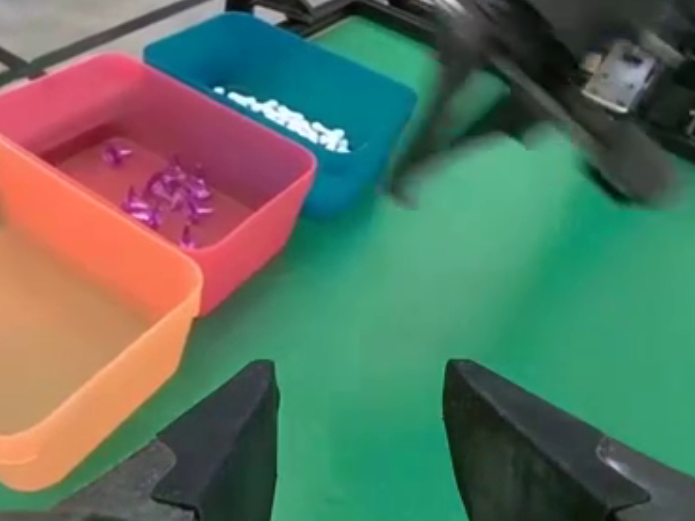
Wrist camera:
Q: checking depth order, the point at (690, 106) or the point at (70, 405) nearer the camera?
A: the point at (70, 405)
Q: checking depth order, the point at (466, 520) or the point at (620, 390) nearer the camera?
A: the point at (466, 520)
Q: checking depth order, the point at (643, 249) or the point at (404, 388) nearer the camera?
A: the point at (404, 388)
Q: Is the separation between the point at (61, 488) and the camera under 50 centimetres? Yes or no?
A: yes
Q: Calculate the distance from the point at (466, 520) to the point at (690, 106). A rough figure will do. Spell it out.
A: fifty-three centimetres
Q: Estimate the real-world distance between the point at (643, 249) and the point at (70, 405). A rough figure will do. Spell it out.
A: forty-eight centimetres
